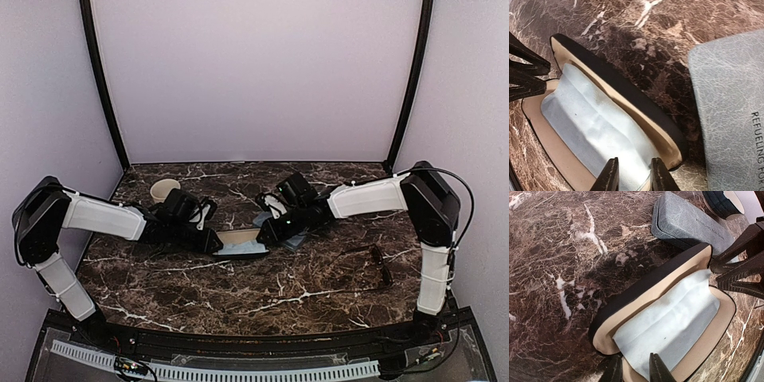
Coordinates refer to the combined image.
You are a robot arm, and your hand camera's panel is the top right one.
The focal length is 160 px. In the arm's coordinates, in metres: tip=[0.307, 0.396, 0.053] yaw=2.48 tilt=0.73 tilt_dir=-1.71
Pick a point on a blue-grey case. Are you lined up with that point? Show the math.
Blue-grey case: pixel (743, 106)
Where the gripper would land if it went straight down: (645, 157)
Error right in the image ~ 0.064 m
Error up in the image ~ 0.035 m
Image right, in the arm's axes = (cos(yaw), sin(yaw)) = (cos(2.48), sin(2.48)) = (-0.789, 0.614)
Image up, in the arm's axes = (-sin(yaw), cos(yaw)) = (-0.614, -0.789)
Move = error right * image right + error up * image up = 0.064 * (-0.789, 0.614) + 0.035 * (-0.614, -0.789) = (-0.072, 0.012) m
New position = tip + move = (0.307, 0.396) + (-0.072, 0.012) = (0.235, 0.408) m
Length of the move = sqrt((-0.072)**2 + 0.012**2) = 0.073 m
Lined up (within 0.02 m)? 0.073 >= 0.02, so no
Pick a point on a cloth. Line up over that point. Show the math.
Cloth: pixel (591, 120)
Where the gripper would land if it went straight down: (645, 157)
Error right in the image ~ -0.055 m
Error up in the image ~ 0.025 m
Image right, in the arm's axes = (cos(yaw), sin(yaw)) = (cos(2.48), sin(2.48)) = (-0.789, 0.614)
Image up, in the arm's axes = (-sin(yaw), cos(yaw)) = (-0.614, -0.789)
Move = error right * image right + error up * image up = -0.055 * (-0.789, 0.614) + 0.025 * (-0.614, -0.789) = (0.028, -0.053) m
New position = tip + move = (0.307, 0.396) + (0.028, -0.053) = (0.335, 0.343) m
Length of the move = sqrt(0.028**2 + (-0.053)**2) = 0.060 m
Lined up to begin with (within 0.02 m)? 0.060 >= 0.02, so no
